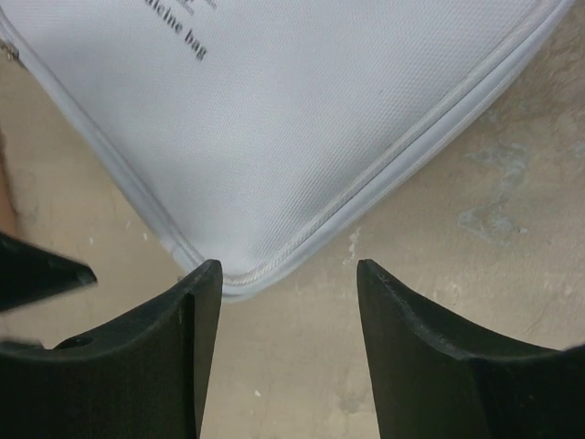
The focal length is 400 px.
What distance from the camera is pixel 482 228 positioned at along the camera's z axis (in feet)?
0.762

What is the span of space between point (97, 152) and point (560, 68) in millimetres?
257

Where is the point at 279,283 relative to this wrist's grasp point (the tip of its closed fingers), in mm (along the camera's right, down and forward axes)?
(-9, 31, 150)

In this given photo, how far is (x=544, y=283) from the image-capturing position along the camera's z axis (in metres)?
0.224

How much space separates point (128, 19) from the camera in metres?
0.200

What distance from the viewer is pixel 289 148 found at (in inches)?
6.78

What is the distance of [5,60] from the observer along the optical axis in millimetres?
377

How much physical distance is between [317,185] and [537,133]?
0.430ft

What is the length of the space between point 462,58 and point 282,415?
29.6cm

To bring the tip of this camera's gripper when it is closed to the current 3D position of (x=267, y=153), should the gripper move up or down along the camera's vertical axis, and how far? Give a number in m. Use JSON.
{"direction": "up", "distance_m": 0.047}

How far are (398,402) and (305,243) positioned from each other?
0.095m

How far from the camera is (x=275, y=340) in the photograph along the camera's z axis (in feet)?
1.023

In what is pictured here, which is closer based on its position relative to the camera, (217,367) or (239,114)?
(239,114)

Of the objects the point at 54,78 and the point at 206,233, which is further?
the point at 54,78

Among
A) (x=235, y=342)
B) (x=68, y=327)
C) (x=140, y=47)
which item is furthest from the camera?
(x=68, y=327)

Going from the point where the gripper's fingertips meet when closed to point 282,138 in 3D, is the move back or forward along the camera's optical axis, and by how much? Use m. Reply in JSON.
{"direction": "forward", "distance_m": 0.023}

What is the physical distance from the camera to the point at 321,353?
0.297 meters

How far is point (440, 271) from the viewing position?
248mm

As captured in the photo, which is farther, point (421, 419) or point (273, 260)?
point (273, 260)

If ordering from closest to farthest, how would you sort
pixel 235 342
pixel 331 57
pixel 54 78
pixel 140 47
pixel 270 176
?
pixel 331 57
pixel 270 176
pixel 140 47
pixel 54 78
pixel 235 342

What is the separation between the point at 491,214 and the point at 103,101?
230mm

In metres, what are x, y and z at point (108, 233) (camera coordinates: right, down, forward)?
(-0.171, 0.013, 0.367)

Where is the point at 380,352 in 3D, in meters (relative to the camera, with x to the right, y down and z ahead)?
(0.024, 0.037, 0.109)

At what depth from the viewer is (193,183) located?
0.203m

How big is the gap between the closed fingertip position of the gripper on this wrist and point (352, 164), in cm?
4.8

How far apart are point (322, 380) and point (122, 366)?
10.38 inches

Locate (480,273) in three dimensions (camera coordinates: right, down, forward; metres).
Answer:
(0.113, 0.033, 0.238)
